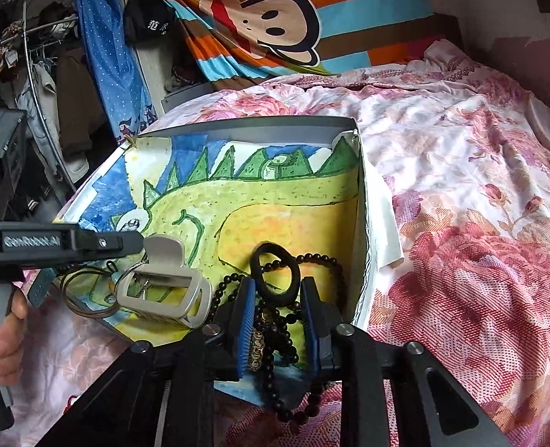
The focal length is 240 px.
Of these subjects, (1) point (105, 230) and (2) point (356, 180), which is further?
(1) point (105, 230)

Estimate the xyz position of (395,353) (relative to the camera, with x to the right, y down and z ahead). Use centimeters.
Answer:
(4.3, 4.6, 6.7)

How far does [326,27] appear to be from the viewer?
0.99 m

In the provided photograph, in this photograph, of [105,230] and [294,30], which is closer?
[105,230]

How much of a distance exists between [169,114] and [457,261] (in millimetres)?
655

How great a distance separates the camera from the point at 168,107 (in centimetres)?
120.2

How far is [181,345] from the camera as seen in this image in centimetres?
7.0

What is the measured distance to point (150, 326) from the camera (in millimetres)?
132

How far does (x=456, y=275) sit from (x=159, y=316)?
0.18 metres

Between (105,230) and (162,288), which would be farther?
(105,230)

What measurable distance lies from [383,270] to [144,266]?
168mm

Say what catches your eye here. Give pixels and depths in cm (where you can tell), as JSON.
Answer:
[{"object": "grey tray", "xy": [363, 233], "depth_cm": 14.1}, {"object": "bed", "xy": [484, 253]}, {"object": "black hair tie", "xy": [274, 276]}]

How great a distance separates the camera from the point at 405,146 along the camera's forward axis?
0.976ft

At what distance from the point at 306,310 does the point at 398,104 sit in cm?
56.3

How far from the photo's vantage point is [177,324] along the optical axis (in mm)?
132

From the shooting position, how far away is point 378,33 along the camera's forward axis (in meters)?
0.94

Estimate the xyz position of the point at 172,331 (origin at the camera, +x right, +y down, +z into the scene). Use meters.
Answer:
(-0.065, 0.068, 0.130)

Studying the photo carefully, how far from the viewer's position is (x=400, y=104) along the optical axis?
0.46 metres
